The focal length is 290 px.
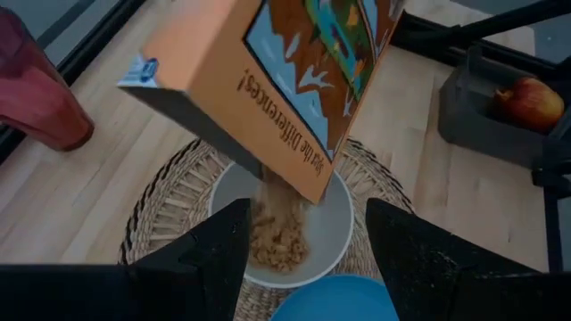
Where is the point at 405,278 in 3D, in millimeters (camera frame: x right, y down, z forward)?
(33, 32, 79)

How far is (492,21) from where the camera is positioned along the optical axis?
0.454 meters

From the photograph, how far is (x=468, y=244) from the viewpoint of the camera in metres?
0.069

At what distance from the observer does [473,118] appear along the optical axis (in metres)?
0.408

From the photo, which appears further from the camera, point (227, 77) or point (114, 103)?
point (114, 103)

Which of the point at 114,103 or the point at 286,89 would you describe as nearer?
the point at 286,89

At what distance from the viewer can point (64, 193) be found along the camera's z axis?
0.355 metres

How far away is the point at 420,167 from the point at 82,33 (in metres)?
0.559

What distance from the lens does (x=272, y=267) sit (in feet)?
0.976

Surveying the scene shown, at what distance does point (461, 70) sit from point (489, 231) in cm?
24.5

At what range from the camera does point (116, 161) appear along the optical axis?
380 mm

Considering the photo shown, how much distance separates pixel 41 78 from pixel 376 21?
1.099ft

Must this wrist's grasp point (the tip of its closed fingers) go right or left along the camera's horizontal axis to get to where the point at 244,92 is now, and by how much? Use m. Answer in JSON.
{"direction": "left", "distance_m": 0.032}

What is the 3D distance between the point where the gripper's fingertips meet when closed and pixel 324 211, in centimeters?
24.0

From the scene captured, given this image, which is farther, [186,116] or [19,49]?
[19,49]

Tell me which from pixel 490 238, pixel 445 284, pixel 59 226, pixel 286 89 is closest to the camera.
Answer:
pixel 445 284

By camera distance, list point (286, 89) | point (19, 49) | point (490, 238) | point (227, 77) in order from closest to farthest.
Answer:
point (227, 77)
point (286, 89)
point (19, 49)
point (490, 238)

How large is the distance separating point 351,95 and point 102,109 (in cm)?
35.5

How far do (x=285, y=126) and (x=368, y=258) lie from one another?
254 mm

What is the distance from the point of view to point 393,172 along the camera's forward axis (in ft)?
1.403

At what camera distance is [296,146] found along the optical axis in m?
0.208

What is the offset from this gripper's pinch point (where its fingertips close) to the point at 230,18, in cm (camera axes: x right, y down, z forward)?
(-3.5, -8.4, 1.8)

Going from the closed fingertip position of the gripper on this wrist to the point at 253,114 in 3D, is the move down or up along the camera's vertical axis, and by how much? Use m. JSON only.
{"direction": "up", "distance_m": 0.046}

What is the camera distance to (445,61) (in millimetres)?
535

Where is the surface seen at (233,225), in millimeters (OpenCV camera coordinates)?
(-15, 17, 80)

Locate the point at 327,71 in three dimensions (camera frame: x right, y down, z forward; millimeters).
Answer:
(30, -68, 215)

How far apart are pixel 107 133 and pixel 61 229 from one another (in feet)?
0.441
